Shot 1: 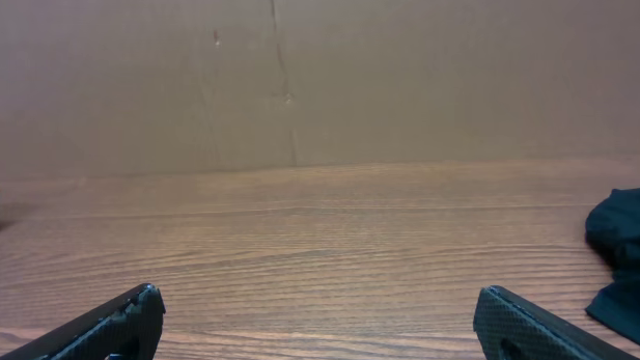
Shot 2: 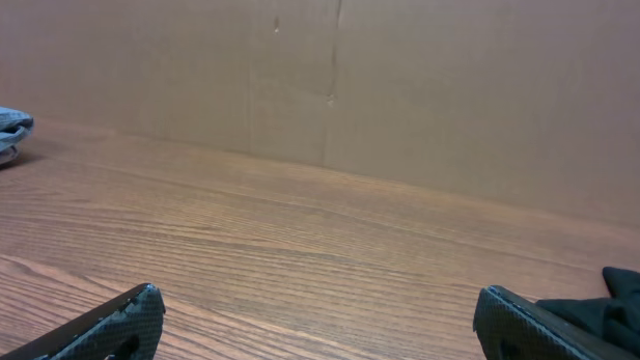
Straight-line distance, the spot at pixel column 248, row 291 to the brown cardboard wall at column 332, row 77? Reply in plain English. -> 37.6 centimetres
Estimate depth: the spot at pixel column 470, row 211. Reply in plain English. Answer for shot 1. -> Around 46.0 centimetres.
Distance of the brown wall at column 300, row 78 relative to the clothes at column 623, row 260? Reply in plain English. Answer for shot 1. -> That's roughly 47.8 centimetres.
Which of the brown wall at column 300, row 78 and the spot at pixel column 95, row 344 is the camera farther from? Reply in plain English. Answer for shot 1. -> That's the brown wall at column 300, row 78.
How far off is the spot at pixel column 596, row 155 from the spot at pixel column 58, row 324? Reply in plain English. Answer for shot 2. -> Roughly 73.5 centimetres in a straight line.
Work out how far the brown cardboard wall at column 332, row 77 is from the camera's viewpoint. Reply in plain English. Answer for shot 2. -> Close to 56.7 centimetres.
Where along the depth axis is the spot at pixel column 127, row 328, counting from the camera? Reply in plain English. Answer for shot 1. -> Somewhere near 7.8 centimetres.
